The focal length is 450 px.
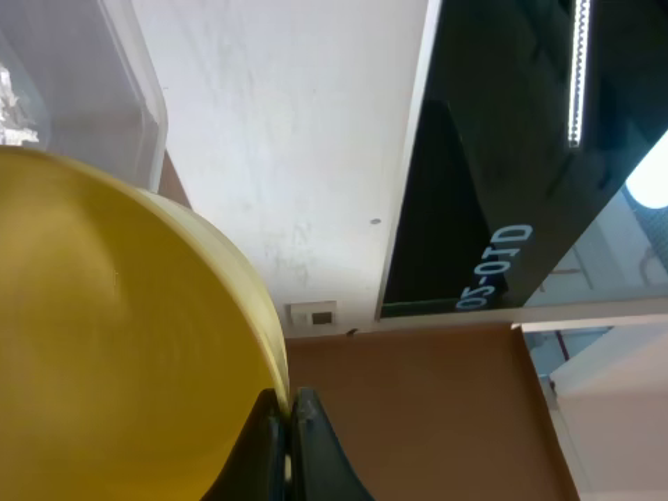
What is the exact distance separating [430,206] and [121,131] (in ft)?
2.131

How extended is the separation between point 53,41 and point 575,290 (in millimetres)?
1241

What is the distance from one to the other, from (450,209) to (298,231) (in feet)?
0.962

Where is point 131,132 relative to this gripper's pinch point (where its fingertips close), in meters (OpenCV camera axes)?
(-0.136, -0.119, 0.219)

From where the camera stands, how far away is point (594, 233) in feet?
3.342

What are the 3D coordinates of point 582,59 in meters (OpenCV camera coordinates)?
(0.337, -0.261, 0.645)

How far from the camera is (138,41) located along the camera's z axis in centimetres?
28.3

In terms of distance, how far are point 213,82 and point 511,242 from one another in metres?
0.718

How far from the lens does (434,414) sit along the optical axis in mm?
1205

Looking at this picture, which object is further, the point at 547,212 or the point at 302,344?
the point at 302,344

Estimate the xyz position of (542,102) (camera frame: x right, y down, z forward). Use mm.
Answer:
(309, -222, 703)

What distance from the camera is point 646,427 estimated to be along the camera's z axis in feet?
4.952

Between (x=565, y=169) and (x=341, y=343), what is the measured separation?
720 millimetres

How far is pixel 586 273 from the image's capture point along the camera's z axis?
113.9cm

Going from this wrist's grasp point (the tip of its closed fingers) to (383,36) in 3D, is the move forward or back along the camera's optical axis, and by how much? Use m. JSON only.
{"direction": "forward", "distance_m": 0.450}

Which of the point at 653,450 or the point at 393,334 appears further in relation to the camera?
the point at 653,450

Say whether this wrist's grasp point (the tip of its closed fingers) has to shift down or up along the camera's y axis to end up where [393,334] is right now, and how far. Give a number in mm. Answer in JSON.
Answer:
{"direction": "down", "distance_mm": 204}

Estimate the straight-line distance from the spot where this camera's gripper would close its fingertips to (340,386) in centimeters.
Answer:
118.5

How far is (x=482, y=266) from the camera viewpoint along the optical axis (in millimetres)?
1078

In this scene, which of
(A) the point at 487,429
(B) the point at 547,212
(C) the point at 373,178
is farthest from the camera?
(A) the point at 487,429

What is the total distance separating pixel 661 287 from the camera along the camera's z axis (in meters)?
1.194

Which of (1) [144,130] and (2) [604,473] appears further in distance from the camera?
(2) [604,473]

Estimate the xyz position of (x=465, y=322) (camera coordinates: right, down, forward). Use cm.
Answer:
(36.6, 20.2, 130.8)

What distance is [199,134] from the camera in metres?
0.647

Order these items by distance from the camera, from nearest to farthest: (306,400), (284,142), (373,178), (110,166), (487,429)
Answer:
(306,400) → (110,166) → (284,142) → (373,178) → (487,429)

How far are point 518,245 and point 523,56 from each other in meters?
0.487

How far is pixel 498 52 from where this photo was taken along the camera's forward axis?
24.41 inches
